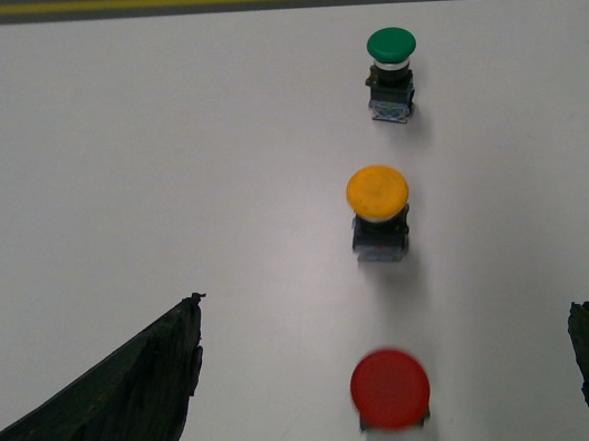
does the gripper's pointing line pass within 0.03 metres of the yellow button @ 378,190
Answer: no
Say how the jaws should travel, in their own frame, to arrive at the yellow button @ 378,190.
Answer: right: 0.012 metres, down: 0.052 metres, forward: 0.161 metres
